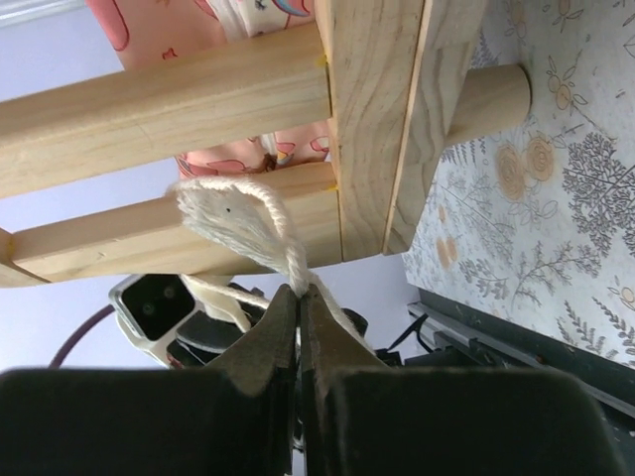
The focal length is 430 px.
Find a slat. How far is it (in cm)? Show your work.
Location: (244, 89)
Edge pixels: (88, 81), (111, 171)
Size in pixels = √((111 − 88)² + (171 − 81)²) = 93 px
Real size ≈ 2.8 cm
Distance from the camera = focal length × real size / size in pixels = 430 × 2.8 / 93 = 12.9 cm
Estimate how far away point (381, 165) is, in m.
0.174
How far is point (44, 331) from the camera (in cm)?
81.5
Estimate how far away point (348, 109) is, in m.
0.137
